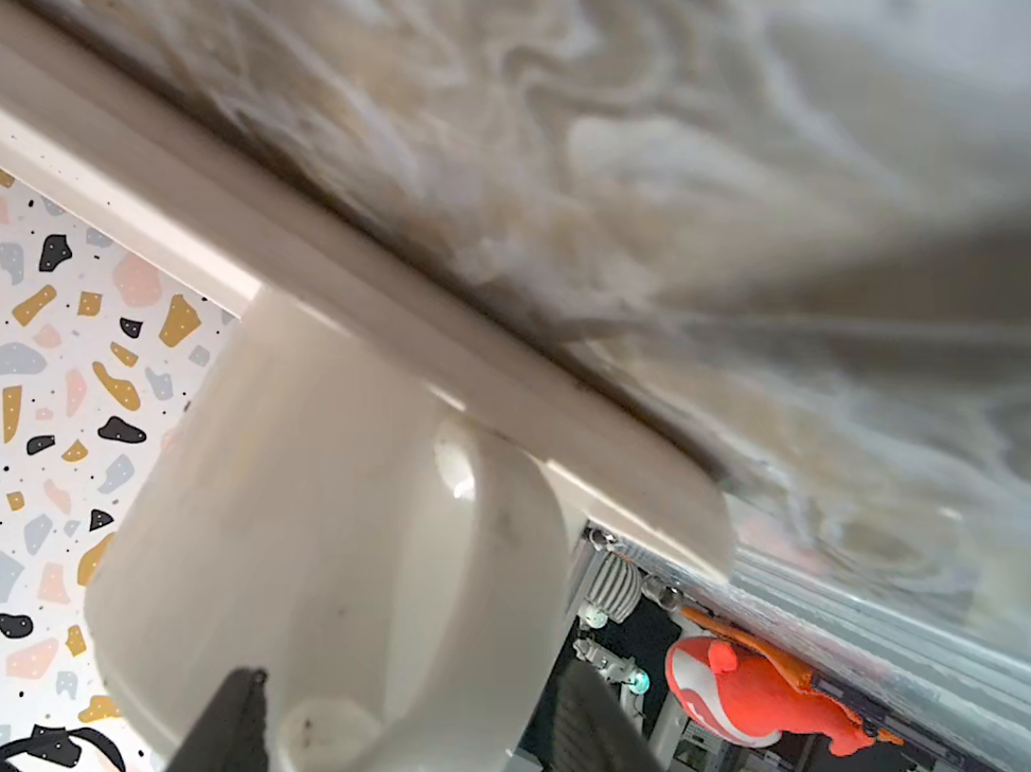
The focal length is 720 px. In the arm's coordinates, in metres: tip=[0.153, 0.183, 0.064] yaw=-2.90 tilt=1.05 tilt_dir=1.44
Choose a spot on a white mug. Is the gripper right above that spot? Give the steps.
White mug: at (323, 549)
Spot straight below the gripper: (598, 349)
Offset right in the picture ≈ -0.019 m
Offset up in the picture ≈ -0.016 m
Picture right, in the arm's axes = (cos(yaw), sin(yaw)) = (cos(-2.90), sin(-2.90)) = (-0.971, -0.239)
Picture up, in the arm's axes = (-sin(yaw), cos(yaw)) = (0.239, -0.971)
Move = offset right · picture right + offset up · picture up = -0.019 · (-0.971, -0.239) + (-0.016) · (0.239, -0.971) = (0.015, 0.020) m
Goal = tip + move = (0.153, 0.183) + (0.015, 0.020) = (0.168, 0.203) m
Distance to move = √(0.015² + 0.020²) = 0.025 m
Lined up (within 0.02 m)? 0.025 ≥ 0.02, so no
